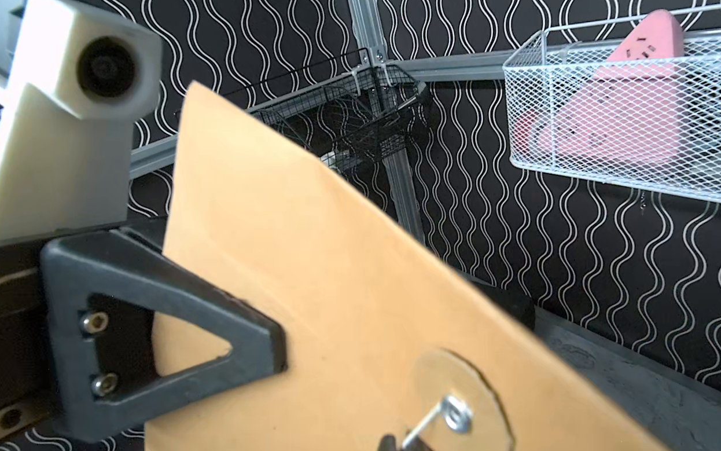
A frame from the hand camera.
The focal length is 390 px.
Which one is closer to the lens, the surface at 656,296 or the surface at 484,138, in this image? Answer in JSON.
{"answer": "surface at 656,296"}
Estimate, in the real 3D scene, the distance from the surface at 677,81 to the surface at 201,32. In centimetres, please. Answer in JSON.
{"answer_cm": 60.1}
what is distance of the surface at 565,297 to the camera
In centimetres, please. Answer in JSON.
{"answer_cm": 63.0}
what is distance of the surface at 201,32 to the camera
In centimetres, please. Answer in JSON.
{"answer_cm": 60.6}
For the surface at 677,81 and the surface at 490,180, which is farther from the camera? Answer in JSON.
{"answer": "surface at 490,180"}
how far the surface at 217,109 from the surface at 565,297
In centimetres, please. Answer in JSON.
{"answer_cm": 66.1}
